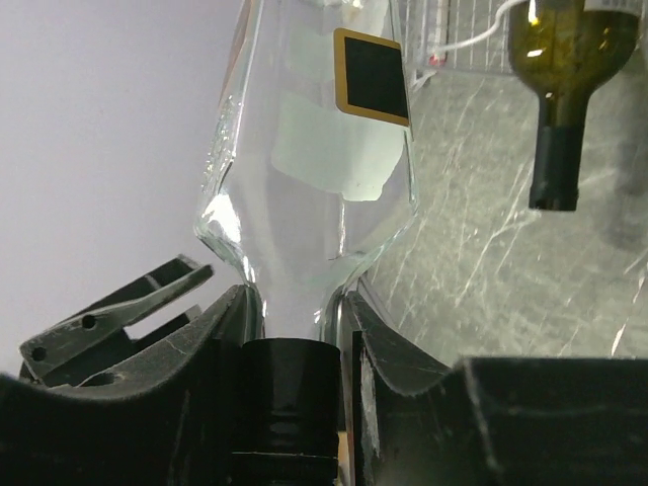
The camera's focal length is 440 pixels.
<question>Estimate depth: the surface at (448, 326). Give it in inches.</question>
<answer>20.7</answer>
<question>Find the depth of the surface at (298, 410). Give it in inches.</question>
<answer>4.7</answer>
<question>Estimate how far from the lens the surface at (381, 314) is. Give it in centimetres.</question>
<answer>75.2</answer>
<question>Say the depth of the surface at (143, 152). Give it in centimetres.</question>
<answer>69.1</answer>
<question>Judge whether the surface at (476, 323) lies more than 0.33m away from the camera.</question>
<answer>Yes</answer>
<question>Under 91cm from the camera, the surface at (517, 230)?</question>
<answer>Yes</answer>
